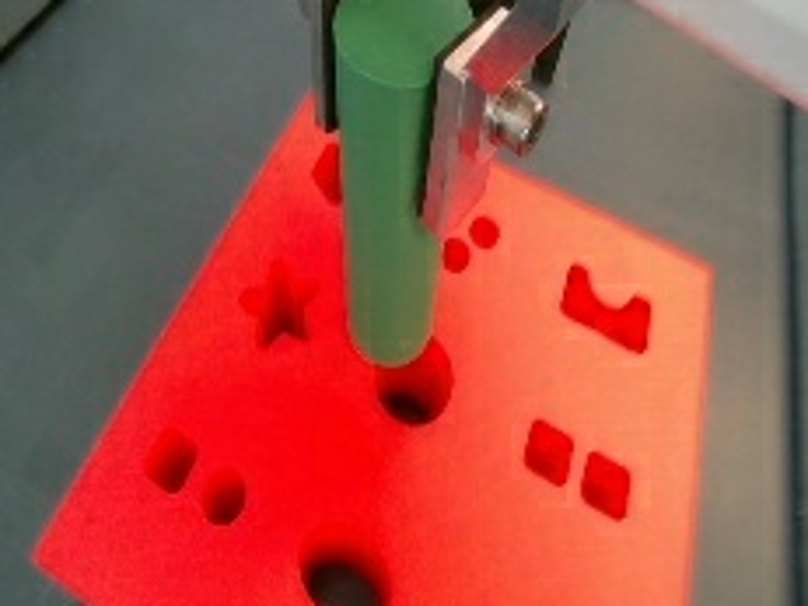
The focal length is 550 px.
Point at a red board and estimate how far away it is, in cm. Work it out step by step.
Position in the image: (519, 499)
Edges: (164, 334), (687, 596)
Size in pixels = √((687 - 164)² + (596 - 334)²) = 585 px
True size ≈ 22.8 cm
Distance from the camera = focal length × true size / size in pixels = 550 × 22.8 / 585 = 21.4 cm
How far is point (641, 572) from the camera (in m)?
0.210
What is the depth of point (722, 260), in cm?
34.2
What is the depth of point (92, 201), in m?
0.340
